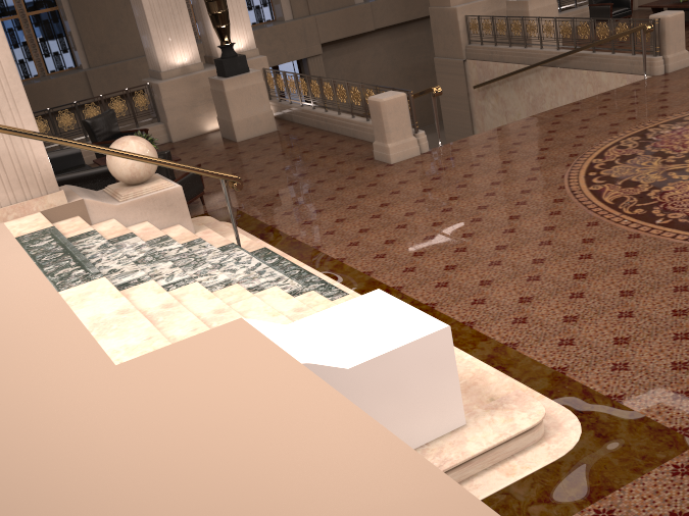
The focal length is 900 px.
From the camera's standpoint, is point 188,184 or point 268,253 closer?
point 268,253

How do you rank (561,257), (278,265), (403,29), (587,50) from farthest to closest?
1. (403,29)
2. (587,50)
3. (278,265)
4. (561,257)

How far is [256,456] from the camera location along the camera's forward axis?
3860 millimetres

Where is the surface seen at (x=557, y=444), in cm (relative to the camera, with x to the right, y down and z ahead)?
(125, 109, 514)

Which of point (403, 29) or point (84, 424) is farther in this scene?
point (403, 29)

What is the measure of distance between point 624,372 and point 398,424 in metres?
1.69

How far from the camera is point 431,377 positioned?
200 inches

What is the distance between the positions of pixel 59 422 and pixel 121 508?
3.27 ft

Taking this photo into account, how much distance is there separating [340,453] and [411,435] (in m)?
1.43

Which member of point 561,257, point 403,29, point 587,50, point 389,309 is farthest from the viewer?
point 403,29

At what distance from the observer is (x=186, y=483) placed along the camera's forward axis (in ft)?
12.4

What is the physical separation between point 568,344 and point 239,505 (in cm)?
339

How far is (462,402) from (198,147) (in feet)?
32.9

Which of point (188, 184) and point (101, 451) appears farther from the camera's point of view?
point (188, 184)

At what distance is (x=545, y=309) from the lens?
269 inches

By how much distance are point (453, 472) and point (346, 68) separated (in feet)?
67.8

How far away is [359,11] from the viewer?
77.9 ft

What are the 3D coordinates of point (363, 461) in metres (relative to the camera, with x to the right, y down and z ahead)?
(0.08, 0.84, 3.65)

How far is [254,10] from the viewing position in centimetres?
2352

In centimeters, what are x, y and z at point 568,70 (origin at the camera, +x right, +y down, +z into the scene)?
(372, -310, 1509)

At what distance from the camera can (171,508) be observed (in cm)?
362

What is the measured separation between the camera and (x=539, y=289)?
23.7 feet

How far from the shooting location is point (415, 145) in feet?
38.4
